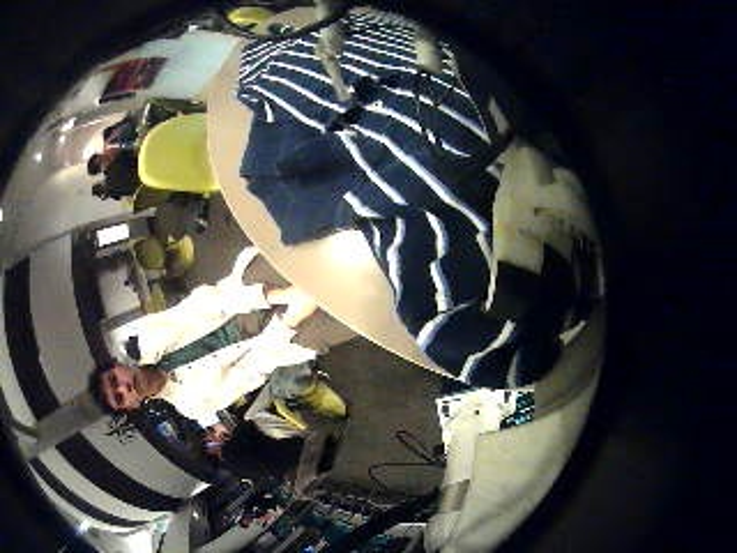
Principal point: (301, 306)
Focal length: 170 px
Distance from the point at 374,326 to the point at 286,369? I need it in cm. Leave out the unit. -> 113.7
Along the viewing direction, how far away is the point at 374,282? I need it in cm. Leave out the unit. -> 16.3
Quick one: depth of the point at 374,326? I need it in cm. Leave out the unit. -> 17.8
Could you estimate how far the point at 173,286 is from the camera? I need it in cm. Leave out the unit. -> 290.9
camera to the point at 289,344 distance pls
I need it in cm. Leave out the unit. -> 57.2
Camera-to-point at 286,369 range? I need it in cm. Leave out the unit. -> 121.2
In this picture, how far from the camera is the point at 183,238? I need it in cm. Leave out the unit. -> 227.1
